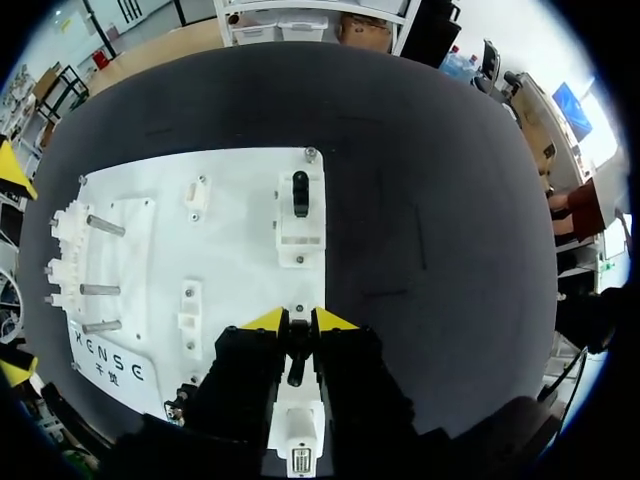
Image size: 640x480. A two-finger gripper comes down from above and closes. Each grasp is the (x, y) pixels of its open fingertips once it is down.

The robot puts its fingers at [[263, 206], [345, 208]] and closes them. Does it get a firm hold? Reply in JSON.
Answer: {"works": true}

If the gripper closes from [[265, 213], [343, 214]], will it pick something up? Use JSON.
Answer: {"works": true}

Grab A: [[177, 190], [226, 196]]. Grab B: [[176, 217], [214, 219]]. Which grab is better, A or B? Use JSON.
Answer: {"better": "A", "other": "slips"}

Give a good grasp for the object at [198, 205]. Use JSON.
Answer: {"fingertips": [[180, 195], [218, 196]]}

